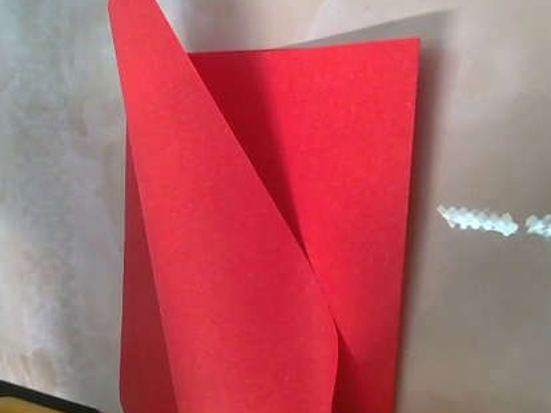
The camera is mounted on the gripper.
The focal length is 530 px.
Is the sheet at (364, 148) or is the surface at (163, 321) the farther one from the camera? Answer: the surface at (163, 321)
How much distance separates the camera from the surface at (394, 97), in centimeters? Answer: 7.8 cm
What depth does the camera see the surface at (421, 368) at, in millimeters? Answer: 78 mm
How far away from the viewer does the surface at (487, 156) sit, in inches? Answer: 2.7 in
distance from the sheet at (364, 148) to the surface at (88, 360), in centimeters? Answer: 13.1 cm
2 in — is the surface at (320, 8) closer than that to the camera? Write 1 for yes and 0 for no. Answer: 0
